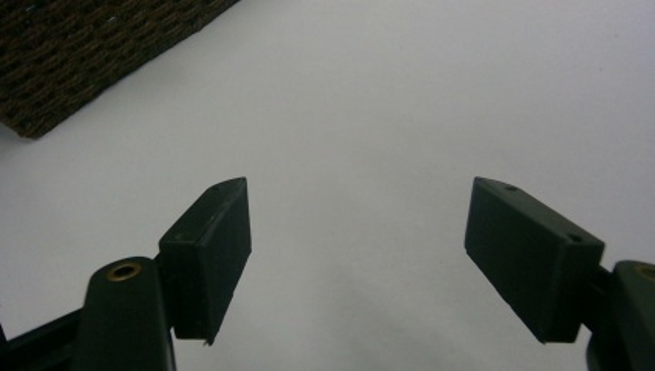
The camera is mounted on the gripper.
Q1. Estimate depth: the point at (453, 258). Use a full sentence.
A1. From the viewpoint of this photo, the point at (453, 258) is 7 inches away.

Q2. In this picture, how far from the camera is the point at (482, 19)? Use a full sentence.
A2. Measured from the camera, the point at (482, 19) is 11 inches away.

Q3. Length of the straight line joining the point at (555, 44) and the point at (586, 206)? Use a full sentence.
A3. In the real scene, the point at (555, 44) and the point at (586, 206) are separated by 5 inches, point to point.

